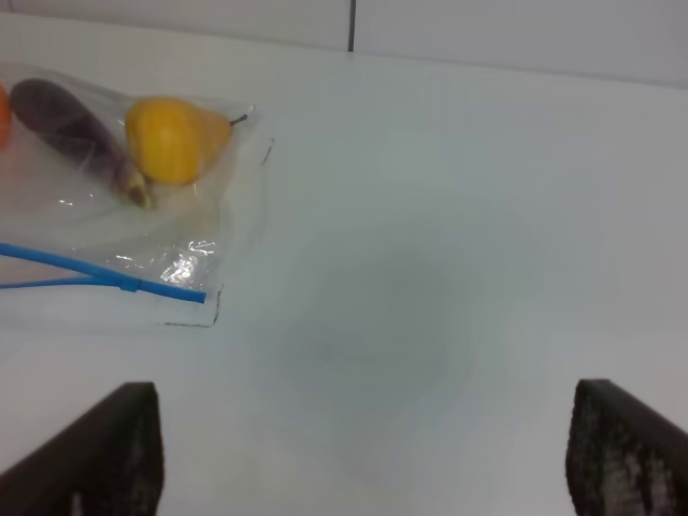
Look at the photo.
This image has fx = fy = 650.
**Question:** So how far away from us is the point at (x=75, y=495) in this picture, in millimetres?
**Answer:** 87 millimetres.

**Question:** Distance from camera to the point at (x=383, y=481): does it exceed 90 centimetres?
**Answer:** No.

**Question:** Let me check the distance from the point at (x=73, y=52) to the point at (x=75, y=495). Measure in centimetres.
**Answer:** 67 centimetres.

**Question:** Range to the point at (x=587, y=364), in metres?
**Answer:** 0.45 metres.

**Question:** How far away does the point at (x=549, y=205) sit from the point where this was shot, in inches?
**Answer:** 22 inches.

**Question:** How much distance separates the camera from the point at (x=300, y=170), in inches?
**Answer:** 22 inches.

